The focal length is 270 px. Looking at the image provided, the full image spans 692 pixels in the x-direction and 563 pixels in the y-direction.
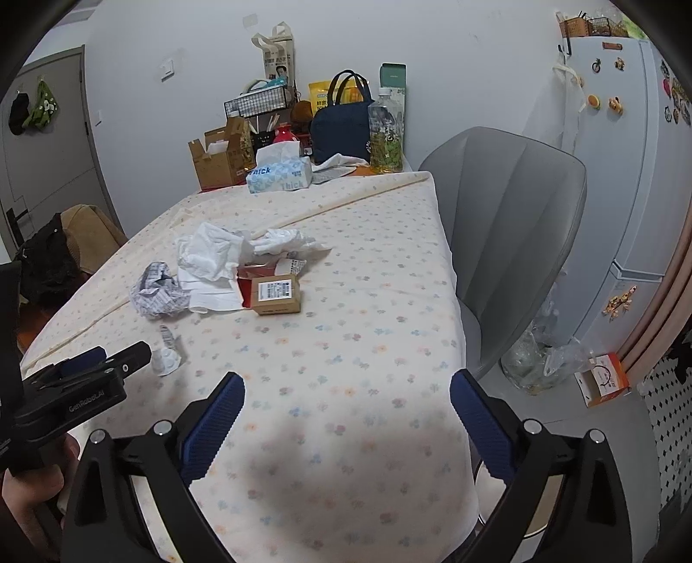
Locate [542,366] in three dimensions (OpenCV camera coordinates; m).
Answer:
(0.725, 0.254, 0.760)

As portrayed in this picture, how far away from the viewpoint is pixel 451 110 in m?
0.789

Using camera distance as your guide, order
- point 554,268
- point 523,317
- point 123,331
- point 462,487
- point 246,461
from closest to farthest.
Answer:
point 462,487 < point 246,461 < point 123,331 < point 554,268 < point 523,317

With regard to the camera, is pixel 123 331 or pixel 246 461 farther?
pixel 123 331

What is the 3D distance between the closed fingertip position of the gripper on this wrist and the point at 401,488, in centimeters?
9.5

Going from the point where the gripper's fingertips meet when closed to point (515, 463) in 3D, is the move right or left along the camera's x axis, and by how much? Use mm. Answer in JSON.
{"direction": "right", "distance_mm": 49}

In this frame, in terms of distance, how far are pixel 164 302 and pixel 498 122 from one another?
3.958ft

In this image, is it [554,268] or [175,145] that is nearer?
[554,268]

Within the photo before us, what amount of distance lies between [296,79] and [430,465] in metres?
1.193

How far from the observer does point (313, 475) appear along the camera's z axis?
0.488 ft

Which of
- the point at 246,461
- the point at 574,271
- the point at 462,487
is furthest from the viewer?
the point at 574,271

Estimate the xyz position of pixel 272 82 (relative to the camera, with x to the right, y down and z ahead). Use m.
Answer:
(-0.269, -0.785, 0.711)

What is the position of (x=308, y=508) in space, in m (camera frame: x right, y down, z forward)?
(-0.024, 0.136, 0.130)

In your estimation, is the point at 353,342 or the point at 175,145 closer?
the point at 353,342

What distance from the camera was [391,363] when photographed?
0.215m

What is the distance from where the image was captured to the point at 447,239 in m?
0.679

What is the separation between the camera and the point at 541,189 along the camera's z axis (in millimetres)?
400

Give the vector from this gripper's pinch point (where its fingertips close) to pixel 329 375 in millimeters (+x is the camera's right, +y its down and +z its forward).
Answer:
(-14, 27, 81)

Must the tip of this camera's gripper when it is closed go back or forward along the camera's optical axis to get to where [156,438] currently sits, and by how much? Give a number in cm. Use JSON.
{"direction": "back", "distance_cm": 7.2}

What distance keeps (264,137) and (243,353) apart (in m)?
0.878

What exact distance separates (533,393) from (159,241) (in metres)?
1.322

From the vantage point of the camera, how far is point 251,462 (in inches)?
6.08

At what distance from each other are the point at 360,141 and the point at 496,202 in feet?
1.291

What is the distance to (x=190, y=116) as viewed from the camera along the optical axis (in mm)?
882

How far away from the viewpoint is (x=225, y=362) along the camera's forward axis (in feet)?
0.732

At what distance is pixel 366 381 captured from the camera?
0.204 meters

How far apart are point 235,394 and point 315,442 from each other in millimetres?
95
